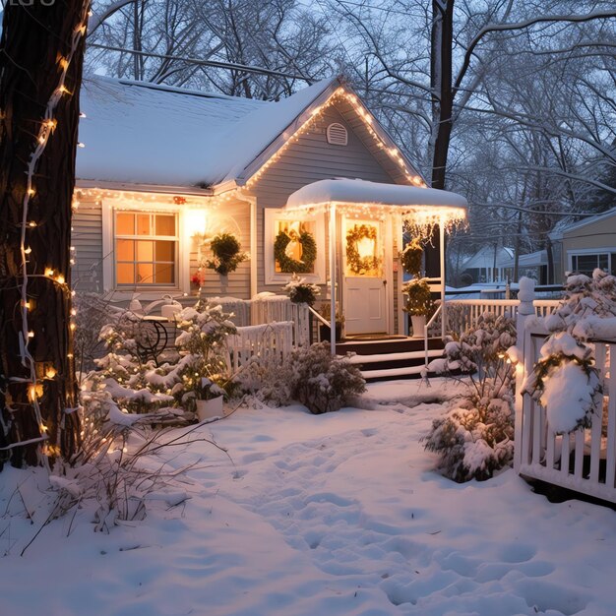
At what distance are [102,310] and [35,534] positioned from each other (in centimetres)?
396

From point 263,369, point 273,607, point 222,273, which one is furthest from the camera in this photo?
point 222,273

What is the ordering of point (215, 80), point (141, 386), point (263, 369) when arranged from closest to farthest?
point (141, 386) < point (263, 369) < point (215, 80)

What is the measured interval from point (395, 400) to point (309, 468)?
11.2ft

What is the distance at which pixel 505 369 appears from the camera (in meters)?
6.52

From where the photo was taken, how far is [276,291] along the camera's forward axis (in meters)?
12.5

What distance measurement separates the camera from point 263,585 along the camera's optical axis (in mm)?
3506

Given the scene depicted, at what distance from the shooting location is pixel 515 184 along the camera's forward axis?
1325 inches

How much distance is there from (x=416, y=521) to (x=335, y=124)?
9926 mm

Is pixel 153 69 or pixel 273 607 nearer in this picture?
pixel 273 607

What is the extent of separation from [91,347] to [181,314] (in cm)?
113

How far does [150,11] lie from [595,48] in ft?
51.2

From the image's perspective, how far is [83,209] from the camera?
1130cm

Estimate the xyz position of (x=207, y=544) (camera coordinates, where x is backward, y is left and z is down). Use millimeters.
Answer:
(-3959, 587, 1376)

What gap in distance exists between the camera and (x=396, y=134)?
24.5 meters

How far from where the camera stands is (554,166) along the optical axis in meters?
29.9

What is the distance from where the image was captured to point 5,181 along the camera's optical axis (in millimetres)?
4180

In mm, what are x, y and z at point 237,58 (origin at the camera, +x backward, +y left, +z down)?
(-25406, 2626, -9309)

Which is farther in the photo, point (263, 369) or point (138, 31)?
point (138, 31)

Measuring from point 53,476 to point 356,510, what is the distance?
203 centimetres

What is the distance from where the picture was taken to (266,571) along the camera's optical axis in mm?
3695

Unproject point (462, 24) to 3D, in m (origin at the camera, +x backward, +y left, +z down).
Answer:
(-21.16, -4.79, -8.82)

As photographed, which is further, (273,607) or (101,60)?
(101,60)
